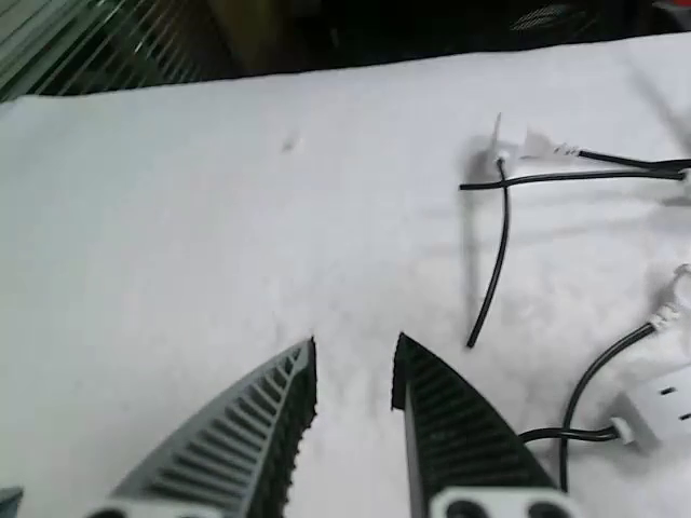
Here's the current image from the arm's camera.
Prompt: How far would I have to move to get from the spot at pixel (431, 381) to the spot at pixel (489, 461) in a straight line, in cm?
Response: 2.7 cm

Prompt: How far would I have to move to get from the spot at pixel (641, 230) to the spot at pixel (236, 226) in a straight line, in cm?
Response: 22.7 cm

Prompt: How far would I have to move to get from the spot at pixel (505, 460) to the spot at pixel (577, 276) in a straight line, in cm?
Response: 19.0 cm

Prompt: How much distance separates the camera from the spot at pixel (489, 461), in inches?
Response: 3.4 in

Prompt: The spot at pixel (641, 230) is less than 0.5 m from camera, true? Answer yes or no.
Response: yes

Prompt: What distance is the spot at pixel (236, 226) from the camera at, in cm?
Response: 30.5 cm

